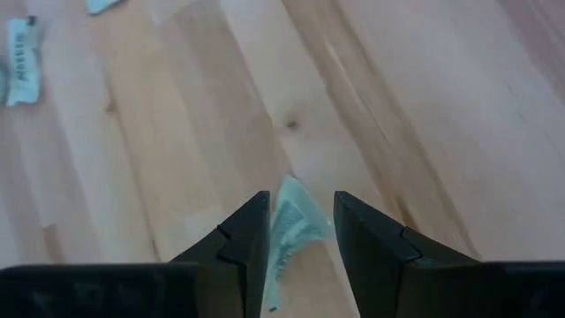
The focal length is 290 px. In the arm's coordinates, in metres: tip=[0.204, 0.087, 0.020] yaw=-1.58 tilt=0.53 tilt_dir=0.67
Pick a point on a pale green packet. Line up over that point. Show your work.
Pale green packet: at (24, 69)
Where the gripper would land: (324, 199)
Error right in the picture ≈ -0.205 m
Error up in the picture ≈ 0.081 m
Picture right, in the arm's axes = (cos(yaw), sin(yaw)) = (cos(-1.58), sin(-1.58)) = (-0.009, -1.000)
Picture up, in the arm's axes = (-sin(yaw), cos(yaw)) = (1.000, -0.009)
Move = error right × picture right + error up × picture up = -0.205 × (-0.009, -1.000) + 0.081 × (1.000, -0.009) = (0.083, 0.204) m
Target = tip + move = (0.204, 0.087) + (0.083, 0.204) = (0.287, 0.291) m
Length of the move = √(0.083² + 0.204²) = 0.220 m
Lined up to begin with (within 0.02 m)? 0.220 ≥ 0.02, so no
